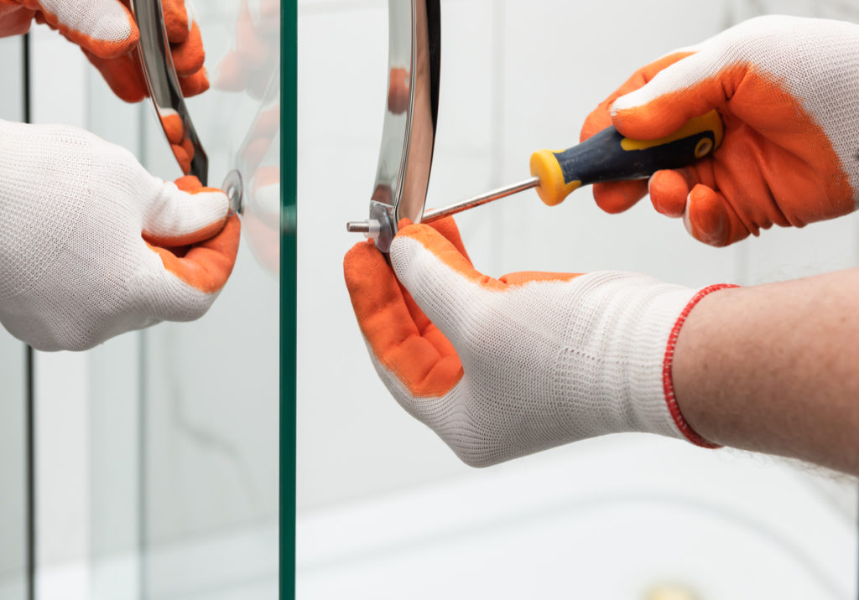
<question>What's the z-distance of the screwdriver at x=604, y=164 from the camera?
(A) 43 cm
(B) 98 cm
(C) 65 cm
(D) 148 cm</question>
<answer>(C)</answer>
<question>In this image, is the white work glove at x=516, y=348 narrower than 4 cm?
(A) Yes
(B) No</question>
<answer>(B)</answer>
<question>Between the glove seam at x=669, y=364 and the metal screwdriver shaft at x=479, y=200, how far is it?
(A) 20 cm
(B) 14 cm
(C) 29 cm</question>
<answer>(B)</answer>
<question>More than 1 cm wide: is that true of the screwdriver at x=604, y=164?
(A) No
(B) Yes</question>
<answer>(B)</answer>
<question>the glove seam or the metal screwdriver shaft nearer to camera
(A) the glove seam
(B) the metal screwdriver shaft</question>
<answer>(A)</answer>
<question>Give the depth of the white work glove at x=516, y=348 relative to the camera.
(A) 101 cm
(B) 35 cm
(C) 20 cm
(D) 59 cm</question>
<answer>(D)</answer>
